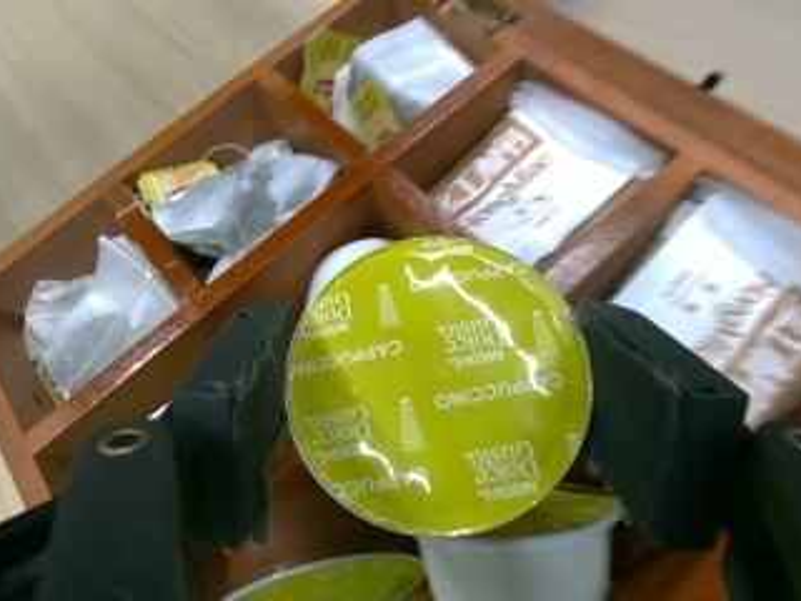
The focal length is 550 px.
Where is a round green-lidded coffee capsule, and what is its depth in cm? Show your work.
Position in the image: (439, 391)
Edges: (289, 385), (589, 385)
Size in pixels = 589 - 289 = 300 px
Physical size ≈ 4.8 cm
Depth = focal length × physical size / size in pixels = 550 × 4.8 / 300 = 8.8 cm
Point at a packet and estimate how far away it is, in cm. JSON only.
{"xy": [749, 286], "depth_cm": 13.7}
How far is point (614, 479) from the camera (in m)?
0.08
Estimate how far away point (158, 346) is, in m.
0.15
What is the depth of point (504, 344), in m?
0.09
